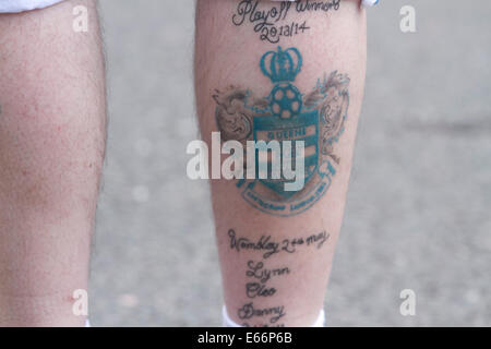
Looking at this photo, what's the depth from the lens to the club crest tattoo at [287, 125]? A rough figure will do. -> ~73 centimeters
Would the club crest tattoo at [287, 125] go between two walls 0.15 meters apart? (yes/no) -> yes
